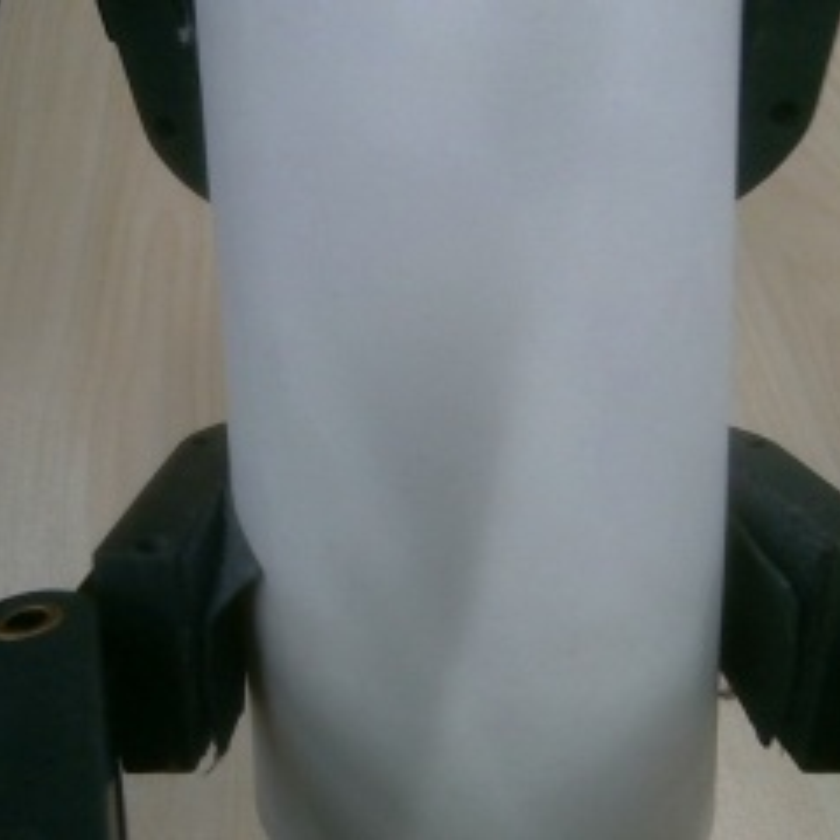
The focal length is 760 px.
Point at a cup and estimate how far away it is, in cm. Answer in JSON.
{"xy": [477, 404], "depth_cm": 5.2}
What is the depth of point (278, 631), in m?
0.06
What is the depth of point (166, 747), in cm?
6.2
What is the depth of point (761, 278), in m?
0.21
